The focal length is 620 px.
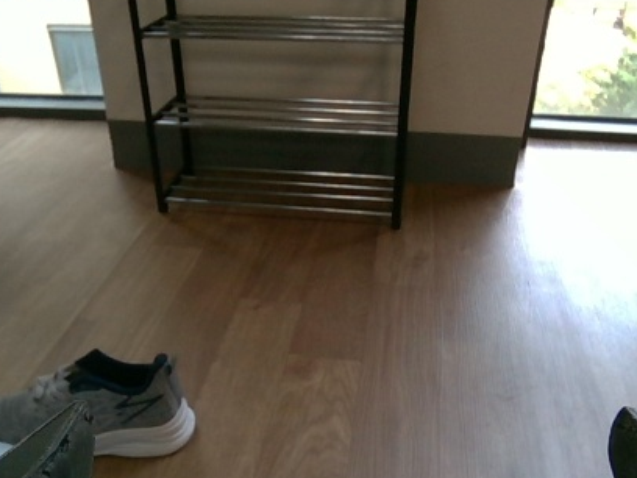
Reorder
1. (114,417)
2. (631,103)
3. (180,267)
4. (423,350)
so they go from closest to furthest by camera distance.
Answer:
1. (114,417)
2. (423,350)
3. (180,267)
4. (631,103)

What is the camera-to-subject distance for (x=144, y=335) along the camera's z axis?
93.4 cm

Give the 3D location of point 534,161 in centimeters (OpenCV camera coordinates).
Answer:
(54.2, -19.2, 159.0)

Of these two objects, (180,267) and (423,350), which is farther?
(180,267)

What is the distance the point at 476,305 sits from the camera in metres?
1.021

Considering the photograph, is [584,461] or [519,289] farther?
[519,289]

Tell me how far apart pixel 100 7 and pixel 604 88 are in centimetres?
131.1

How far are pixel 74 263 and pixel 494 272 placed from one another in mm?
757

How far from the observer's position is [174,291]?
1.041 meters

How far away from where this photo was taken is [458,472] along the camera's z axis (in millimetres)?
713

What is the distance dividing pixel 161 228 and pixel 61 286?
253mm

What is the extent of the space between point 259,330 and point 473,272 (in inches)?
16.11

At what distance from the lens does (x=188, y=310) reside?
3.258ft

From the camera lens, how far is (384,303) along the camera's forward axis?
1.016 m

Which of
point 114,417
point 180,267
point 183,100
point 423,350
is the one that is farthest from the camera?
point 183,100

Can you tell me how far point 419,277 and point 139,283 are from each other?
485 mm

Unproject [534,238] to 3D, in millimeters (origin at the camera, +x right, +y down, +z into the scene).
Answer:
(423, 0, 1233)

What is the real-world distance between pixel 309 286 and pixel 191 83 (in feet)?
1.979

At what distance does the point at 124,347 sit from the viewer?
0.907 metres

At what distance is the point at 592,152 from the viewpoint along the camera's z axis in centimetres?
165.0

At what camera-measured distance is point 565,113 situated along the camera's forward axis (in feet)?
5.860

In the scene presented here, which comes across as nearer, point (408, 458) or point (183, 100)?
point (408, 458)

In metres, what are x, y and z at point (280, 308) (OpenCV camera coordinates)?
(-0.062, 0.113, 1.001)
